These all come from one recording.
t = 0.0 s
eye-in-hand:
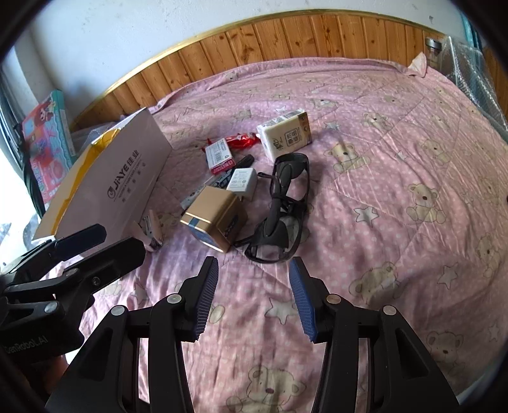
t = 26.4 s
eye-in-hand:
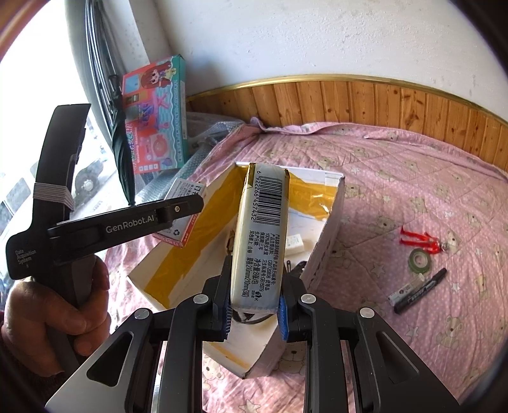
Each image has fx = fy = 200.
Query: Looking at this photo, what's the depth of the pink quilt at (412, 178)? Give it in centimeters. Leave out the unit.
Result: 39.0
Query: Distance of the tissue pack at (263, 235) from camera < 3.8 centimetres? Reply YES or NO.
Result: NO.
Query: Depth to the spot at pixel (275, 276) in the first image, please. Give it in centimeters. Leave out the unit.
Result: 17.8
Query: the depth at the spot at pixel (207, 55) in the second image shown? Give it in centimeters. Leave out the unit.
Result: 62.4
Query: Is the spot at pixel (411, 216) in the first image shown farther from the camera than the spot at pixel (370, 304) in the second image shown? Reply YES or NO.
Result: NO.
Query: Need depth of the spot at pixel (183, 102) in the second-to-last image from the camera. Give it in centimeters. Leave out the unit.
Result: 59.2
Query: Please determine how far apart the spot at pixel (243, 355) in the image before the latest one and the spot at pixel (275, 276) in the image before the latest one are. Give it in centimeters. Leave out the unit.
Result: 8.1
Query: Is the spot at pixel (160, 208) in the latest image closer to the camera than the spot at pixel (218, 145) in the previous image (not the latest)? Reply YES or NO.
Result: YES.
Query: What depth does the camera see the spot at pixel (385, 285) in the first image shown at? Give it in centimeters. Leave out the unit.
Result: 13.7
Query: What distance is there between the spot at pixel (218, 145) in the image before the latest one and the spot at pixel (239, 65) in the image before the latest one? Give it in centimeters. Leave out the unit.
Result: 45.6
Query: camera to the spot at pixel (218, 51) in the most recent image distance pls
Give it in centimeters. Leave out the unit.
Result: 59.1
